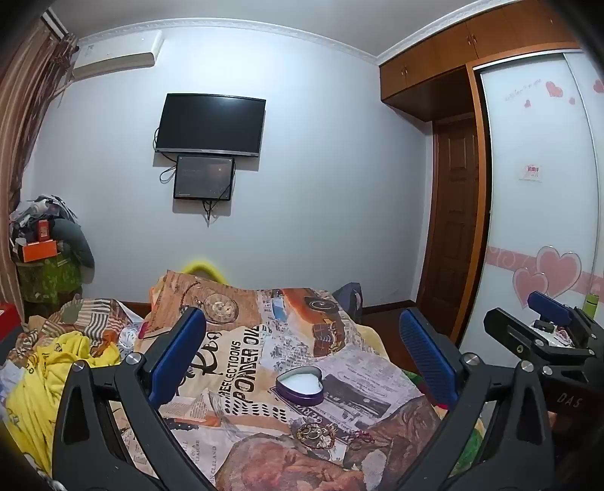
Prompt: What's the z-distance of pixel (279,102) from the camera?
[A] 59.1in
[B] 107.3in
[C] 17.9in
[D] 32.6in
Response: [A] 59.1in

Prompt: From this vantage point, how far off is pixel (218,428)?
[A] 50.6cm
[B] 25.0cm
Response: [B] 25.0cm

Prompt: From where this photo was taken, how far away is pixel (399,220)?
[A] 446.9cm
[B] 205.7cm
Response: [B] 205.7cm

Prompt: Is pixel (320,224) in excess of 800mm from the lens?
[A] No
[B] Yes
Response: [B] Yes

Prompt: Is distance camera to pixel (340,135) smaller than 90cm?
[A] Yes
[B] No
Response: [B] No

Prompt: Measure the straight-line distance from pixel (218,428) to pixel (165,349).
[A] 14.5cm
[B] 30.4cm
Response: [B] 30.4cm

